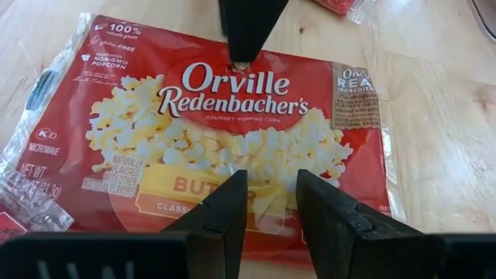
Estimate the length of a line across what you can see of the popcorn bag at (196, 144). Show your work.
Actual size ~ 15.3 cm
Endpoints: (26, 110), (385, 182)
Size in the image = sqrt((385 - 26)**2 + (182 - 110)**2) = 366 px
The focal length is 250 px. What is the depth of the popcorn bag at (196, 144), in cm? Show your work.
Depth = focal length * actual size / size in the image = 250 * 15.3 / 366 = 10.5 cm
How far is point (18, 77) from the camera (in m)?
0.110
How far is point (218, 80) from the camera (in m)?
0.117
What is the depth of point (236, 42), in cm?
10.7
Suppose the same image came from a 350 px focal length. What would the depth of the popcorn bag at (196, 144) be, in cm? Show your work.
Depth = focal length * actual size / size in the image = 350 * 15.3 / 366 = 14.6 cm
